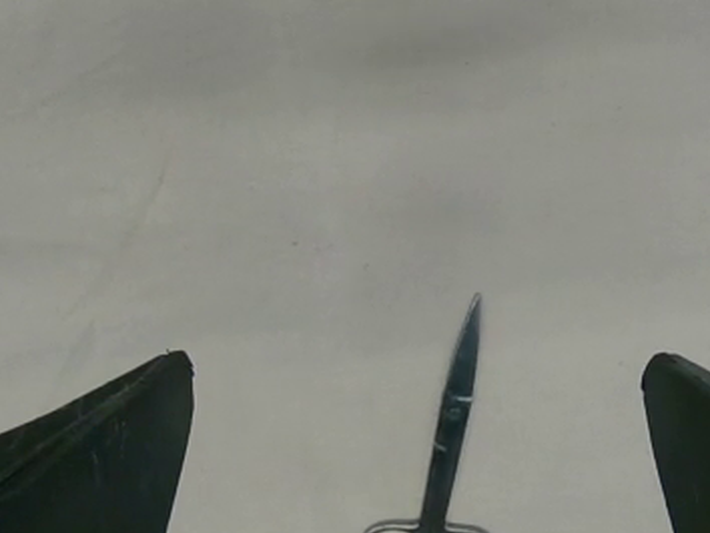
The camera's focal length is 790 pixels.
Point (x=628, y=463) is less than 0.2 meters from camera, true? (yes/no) no
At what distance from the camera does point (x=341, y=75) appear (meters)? approximately 0.210 meters
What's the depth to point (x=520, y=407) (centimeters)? approximately 27.0 centimeters
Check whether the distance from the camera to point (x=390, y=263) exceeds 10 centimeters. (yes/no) yes
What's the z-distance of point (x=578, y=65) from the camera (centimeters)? approximately 20.5 centimeters
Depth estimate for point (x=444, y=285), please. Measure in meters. approximately 0.244 meters
